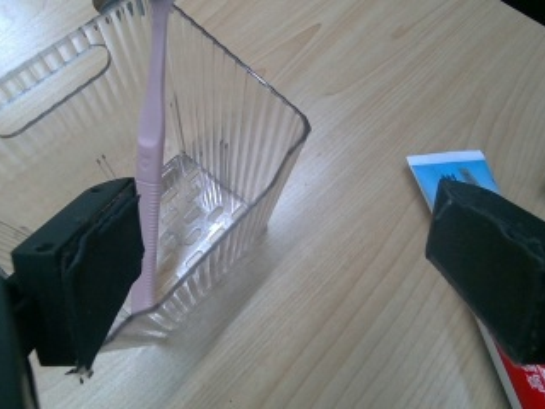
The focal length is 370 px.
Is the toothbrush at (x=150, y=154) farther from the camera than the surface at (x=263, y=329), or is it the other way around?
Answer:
the surface at (x=263, y=329)
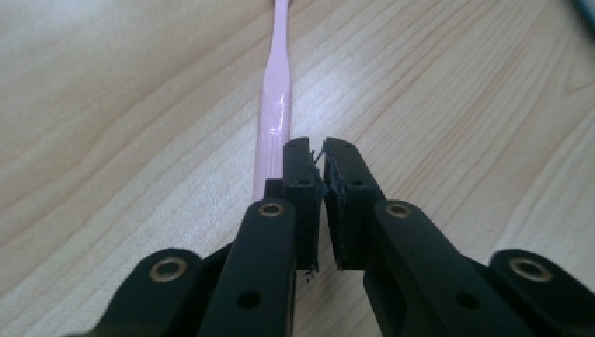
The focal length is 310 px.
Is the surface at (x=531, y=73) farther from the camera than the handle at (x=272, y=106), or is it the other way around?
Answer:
the surface at (x=531, y=73)
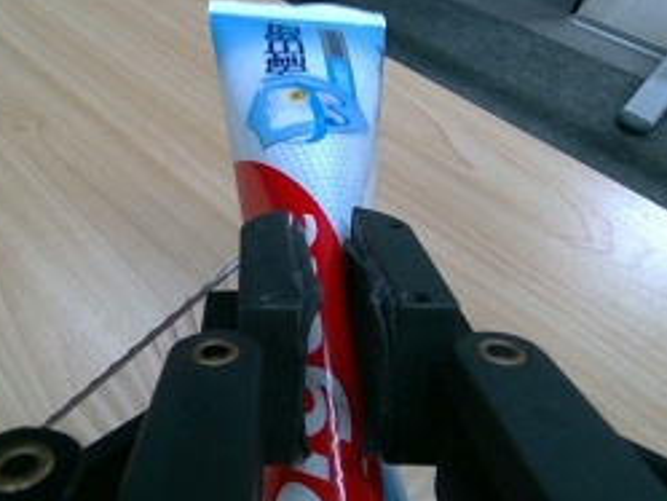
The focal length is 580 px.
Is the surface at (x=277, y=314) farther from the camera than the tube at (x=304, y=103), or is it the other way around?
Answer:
the tube at (x=304, y=103)
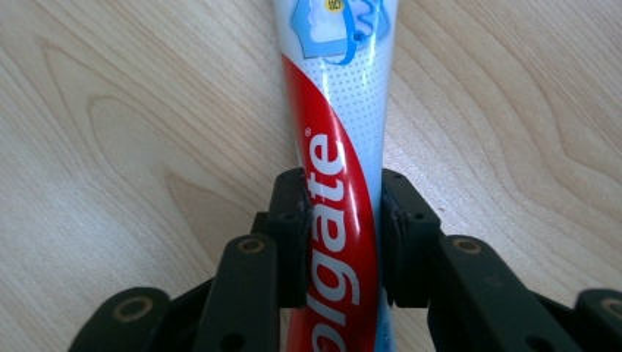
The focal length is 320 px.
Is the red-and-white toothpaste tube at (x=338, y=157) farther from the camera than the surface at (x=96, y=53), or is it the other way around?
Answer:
the surface at (x=96, y=53)
